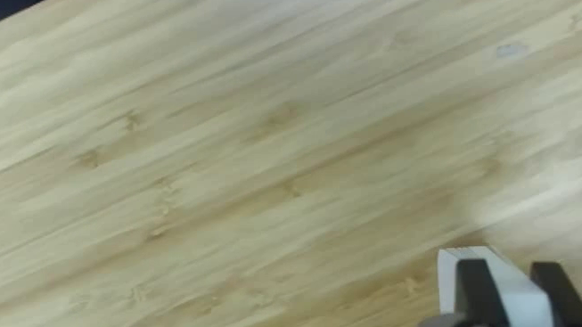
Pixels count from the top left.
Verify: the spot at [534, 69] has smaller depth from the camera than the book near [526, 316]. No
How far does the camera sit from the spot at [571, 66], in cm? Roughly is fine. Around 23 cm
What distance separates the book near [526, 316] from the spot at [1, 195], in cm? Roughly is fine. Around 21 cm
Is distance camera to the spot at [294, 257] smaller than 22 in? Yes
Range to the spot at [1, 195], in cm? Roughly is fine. Around 27 cm
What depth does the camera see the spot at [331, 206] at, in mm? Around 245 mm
